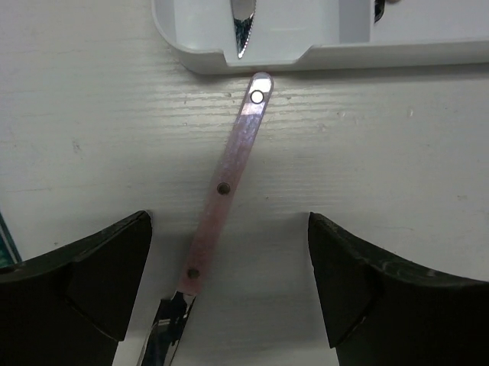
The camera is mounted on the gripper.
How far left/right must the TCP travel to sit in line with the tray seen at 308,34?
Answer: right 38 mm
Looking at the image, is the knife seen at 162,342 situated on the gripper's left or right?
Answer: left
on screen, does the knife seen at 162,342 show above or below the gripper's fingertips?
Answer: below
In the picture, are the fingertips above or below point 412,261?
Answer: above
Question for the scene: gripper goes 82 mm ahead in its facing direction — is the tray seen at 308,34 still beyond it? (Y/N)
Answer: N
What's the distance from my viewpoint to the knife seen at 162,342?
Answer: 161 mm
